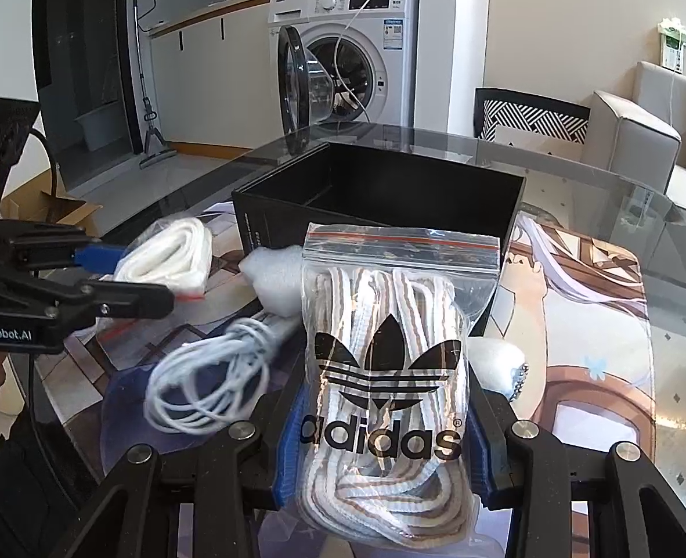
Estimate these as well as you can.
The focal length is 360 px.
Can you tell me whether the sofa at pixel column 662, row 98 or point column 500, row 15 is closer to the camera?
the sofa at pixel column 662, row 98
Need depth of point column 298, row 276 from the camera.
0.202 m
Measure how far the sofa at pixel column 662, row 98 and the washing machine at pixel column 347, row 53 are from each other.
1.260 m
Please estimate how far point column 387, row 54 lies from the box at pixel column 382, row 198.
0.996 m
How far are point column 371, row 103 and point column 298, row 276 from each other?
1.151 m
